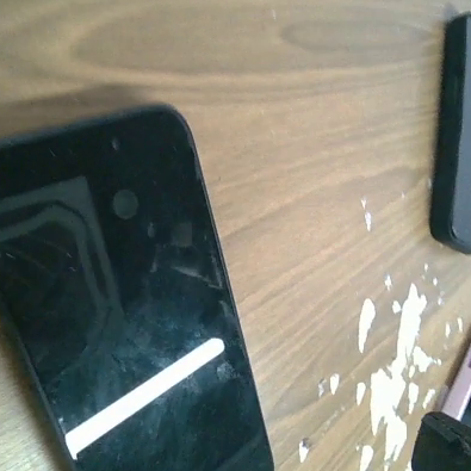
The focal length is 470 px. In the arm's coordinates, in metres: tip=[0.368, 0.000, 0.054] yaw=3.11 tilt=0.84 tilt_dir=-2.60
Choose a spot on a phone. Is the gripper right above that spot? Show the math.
Phone: at (87, 218)
Spot straight below the gripper: (92, 404)
Gap right in the picture ~ -0.001 m
Gap up in the picture ~ 0.049 m
Picture right, in the arm's axes = (cos(yaw), sin(yaw)) = (cos(3.11), sin(3.11)) = (-1.000, 0.032)
Picture up, in the arm's axes = (-sin(yaw), cos(yaw)) = (-0.032, -1.000)
Move = gap right * picture right + gap up * picture up = -0.001 * (-1.000, 0.032) + 0.049 * (-0.032, -1.000) = (-0.001, -0.049) m
Goal = tip + move = (0.368, 0.000) + (-0.001, -0.049) = (0.367, -0.049) m
Distance to move = sqrt((-0.001)**2 + (-0.049)**2) = 0.049 m
Lined up (within 0.02 m)? 0.049 >= 0.02, so no
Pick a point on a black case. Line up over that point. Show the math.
Black case: at (450, 173)
Spot straight below the gripper: (92, 404)
Gap right in the picture ~ 0.254 m
Gap up in the picture ~ 0.090 m
Picture right, in the arm's axes = (cos(yaw), sin(yaw)) = (cos(3.11), sin(3.11)) = (-1.000, 0.032)
Picture up, in the arm's axes = (-sin(yaw), cos(yaw)) = (-0.032, -1.000)
Move = gap right * picture right + gap up * picture up = 0.254 * (-1.000, 0.032) + 0.090 * (-0.032, -1.000) = (-0.257, -0.082) m
Goal = tip + move = (0.368, 0.000) + (-0.257, -0.082) = (0.111, -0.082) m
Distance to move = sqrt((-0.257)**2 + (-0.082)**2) = 0.270 m
Lined up before moving (within 0.02 m)? 0.270 >= 0.02, so no
